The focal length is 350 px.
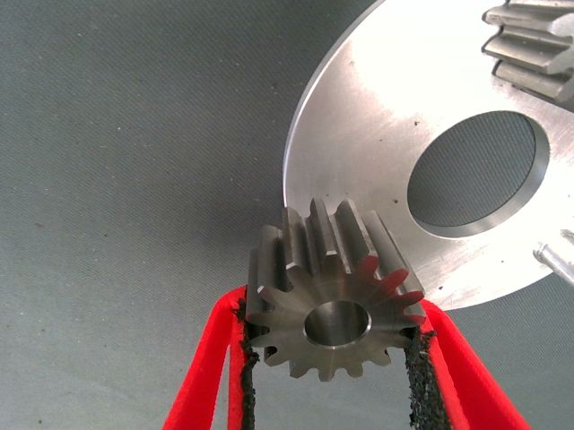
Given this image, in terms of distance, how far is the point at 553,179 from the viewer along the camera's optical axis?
0.12 m

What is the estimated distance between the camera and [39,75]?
0.10 metres

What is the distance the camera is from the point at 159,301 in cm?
15.3

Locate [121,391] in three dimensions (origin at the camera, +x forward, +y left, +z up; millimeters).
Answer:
(188, 94, -95)

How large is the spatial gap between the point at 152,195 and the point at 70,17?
56 mm

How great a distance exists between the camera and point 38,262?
136 mm

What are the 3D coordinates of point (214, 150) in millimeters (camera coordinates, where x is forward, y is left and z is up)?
(116, 26, 23)

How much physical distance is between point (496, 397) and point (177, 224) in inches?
4.33

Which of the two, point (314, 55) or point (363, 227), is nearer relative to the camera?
point (363, 227)

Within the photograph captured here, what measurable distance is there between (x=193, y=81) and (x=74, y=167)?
0.166 ft

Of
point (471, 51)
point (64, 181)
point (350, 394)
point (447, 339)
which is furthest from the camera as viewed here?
point (350, 394)

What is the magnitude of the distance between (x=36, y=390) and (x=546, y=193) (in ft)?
0.84

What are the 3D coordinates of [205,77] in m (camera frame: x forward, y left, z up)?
(0.103, 0.026, 0.042)

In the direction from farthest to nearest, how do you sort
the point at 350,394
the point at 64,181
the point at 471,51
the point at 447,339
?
the point at 350,394 > the point at 64,181 > the point at 471,51 > the point at 447,339

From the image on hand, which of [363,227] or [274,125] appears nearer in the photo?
[363,227]

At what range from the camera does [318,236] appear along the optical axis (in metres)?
0.08

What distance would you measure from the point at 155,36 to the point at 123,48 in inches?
0.39

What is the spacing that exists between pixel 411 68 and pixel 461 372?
79 mm

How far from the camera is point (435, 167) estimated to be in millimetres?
125

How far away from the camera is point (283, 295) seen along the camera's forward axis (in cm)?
7.5

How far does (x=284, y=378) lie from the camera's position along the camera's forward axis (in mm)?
193

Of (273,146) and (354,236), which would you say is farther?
(273,146)

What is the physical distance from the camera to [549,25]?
0.243ft
